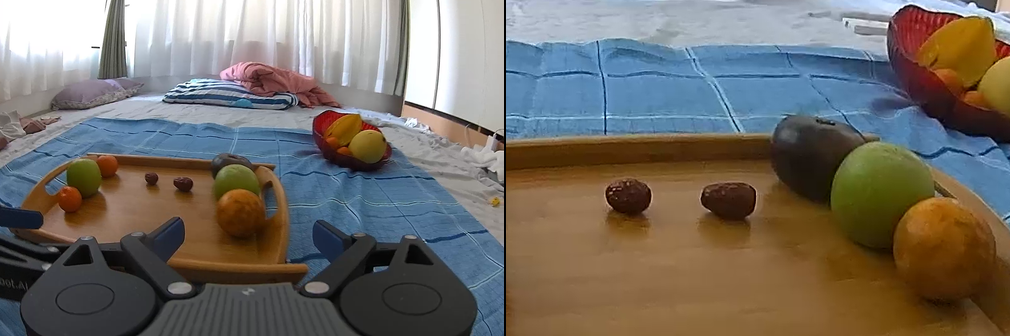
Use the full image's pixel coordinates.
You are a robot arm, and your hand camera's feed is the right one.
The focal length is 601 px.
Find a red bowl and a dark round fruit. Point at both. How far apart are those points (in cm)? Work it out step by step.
Red bowl: pixel (955, 107), depth: about 55.7 cm
Dark round fruit: pixel (813, 156), depth: about 35.9 cm
Gap in the image plane: about 19.5 cm
Depth gap = 55.7 - 35.9 = 19.8 cm
Total distance = sqrt(gap in the image plane^2 + depth gap^2) = sqrt(19.5^2 + 19.8^2) = 27.8 cm
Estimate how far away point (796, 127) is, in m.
0.369
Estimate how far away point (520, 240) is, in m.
0.302
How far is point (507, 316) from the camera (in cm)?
25.2
